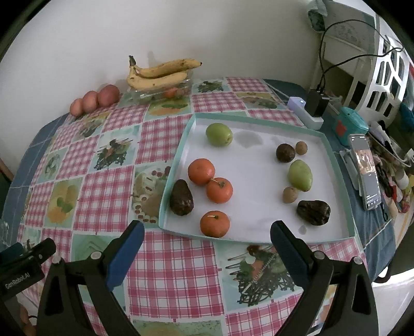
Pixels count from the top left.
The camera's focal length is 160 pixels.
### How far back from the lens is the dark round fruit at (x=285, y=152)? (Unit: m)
around 0.243m

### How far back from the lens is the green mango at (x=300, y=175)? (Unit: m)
around 0.211m

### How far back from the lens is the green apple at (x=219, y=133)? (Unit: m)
around 0.260m

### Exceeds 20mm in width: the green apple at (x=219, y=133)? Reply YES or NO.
YES

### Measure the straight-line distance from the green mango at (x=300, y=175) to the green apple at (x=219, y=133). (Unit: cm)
around 14.8cm

